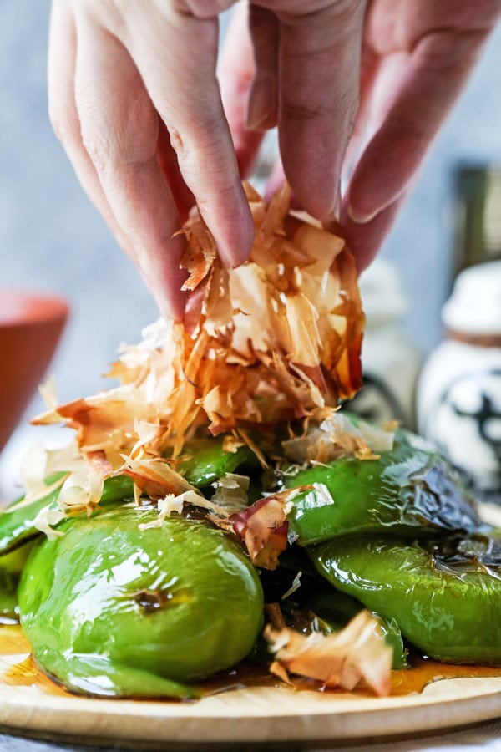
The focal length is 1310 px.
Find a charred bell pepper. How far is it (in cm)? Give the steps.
Location: (139, 603)
Endpoints: (20, 603), (262, 603)
Apparent size = 262 − 20 = 242 px
Physical size ≈ 5.8 cm
Depth = focal length × physical size ÷ apparent size = 1310 × 5.8 ÷ 242 = 31.4 cm
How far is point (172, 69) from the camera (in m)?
0.31
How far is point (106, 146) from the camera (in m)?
0.34
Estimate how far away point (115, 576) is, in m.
0.32
